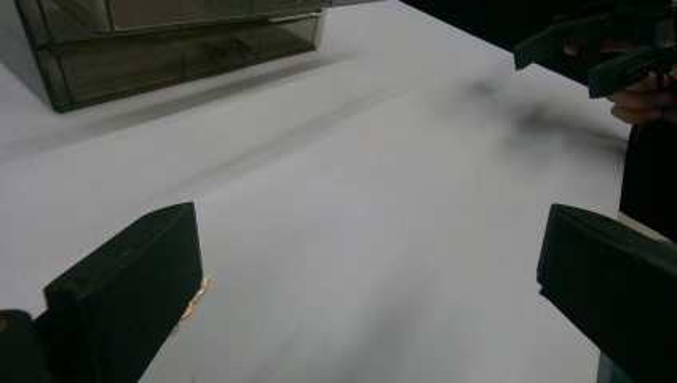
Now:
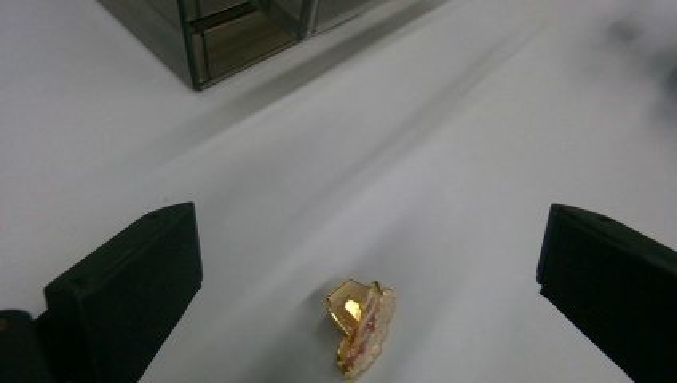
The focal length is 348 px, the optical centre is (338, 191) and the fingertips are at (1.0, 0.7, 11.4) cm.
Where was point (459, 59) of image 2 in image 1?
[332, 102]
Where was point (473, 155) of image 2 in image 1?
[328, 170]
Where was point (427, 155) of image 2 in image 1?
[281, 168]
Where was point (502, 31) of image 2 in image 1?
[377, 84]
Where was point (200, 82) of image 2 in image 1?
[61, 104]
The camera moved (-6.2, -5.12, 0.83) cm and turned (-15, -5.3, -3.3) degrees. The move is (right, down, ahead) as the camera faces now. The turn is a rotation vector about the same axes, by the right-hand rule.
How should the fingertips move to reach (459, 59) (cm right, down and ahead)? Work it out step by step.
Match in image 1: (332, 102)
Lens distortion: small
With the camera's turn undone = (332, 102) rotated by (15, 5.3, 3.3) degrees = (374, -4)
Parallax in x = 374 - 459 = -85 px
Pixels from centre = 374 - 338 = 36 px
Depth = (focal length * move right - pixels from centre * move ahead) / parallax = (348 * (-6.2) - 36 * 0.83) / (-85) = (-2157.6 - 29.88) / (-85) = -2187.48 / (-85) = 25.7 cm
Right of the camera = (x - centre x) * depth / focal length = (459 - 338) * 25.7 / 348 = 8.9 cm
Down from the camera = (y - centre y) * depth / focal length = (59 - 191) * 25.7 / 348 = -9.7 cm
From the fingertips = (right, down, depth) - fingertips = (8.9, -9.7, 25.7) - (1.0, 0.7, 11.4) = (7.9, -10.4, 14.3) cm
Is that point where the fingertips would close? no
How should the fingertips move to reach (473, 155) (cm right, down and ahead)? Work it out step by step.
Match in image 1: (328, 170)
Lens distortion: small
With the camera's turn undone = (328, 170) rotated by (15, 5.3, 3.3) degrees = (365, 75)
Parallax in x = 365 - 473 = -108 px
Pixels from centre = 365 - 338 = 27 px
Depth = (focal length * move right - pixels from centre * move ahead) / parallax = (348 * (-6.2) - 27 * 0.83) / (-108) = (-2157.6 - 22.41) / (-108) = -2180.01 / (-108) = 20.2 cm
Right of the camera = (x - centre x) * depth / focal length = (473 - 338) * 20.2 / 348 = 7.8 cm
Down from the camera = (y - centre y) * depth / focal length = (155 - 191) * 20.2 / 348 = -2.1 cm
From the fingertips = (right, down, depth) - fingertips = (7.8, -2.1, 20.2) - (1.0, 0.7, 11.4) = (6.8, -2.8, 8.8) cm
Is that point where the fingertips would close? no
